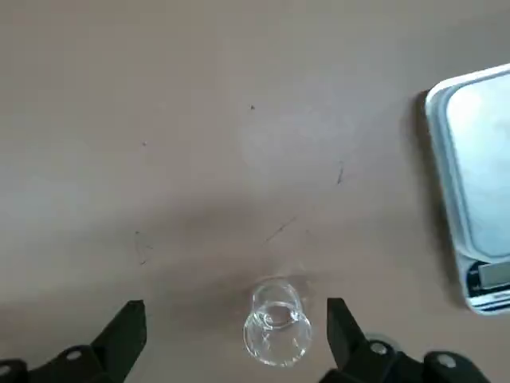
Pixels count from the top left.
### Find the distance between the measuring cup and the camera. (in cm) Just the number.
28.6

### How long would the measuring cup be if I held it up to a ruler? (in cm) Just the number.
8.4

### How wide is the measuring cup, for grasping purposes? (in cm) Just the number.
5.9

